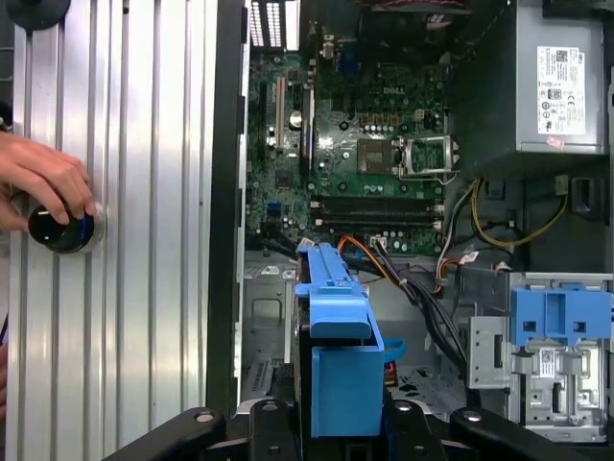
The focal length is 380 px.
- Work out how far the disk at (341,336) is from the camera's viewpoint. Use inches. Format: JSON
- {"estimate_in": 4.2}
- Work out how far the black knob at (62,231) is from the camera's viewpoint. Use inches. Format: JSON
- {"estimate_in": 16.7}
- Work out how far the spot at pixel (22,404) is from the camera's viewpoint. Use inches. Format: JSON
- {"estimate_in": 18.3}
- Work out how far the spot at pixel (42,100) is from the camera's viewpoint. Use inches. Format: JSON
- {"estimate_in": 18.8}
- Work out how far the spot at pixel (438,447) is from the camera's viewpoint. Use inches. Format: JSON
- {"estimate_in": 3.7}
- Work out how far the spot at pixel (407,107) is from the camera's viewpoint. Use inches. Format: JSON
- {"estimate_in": 18.5}
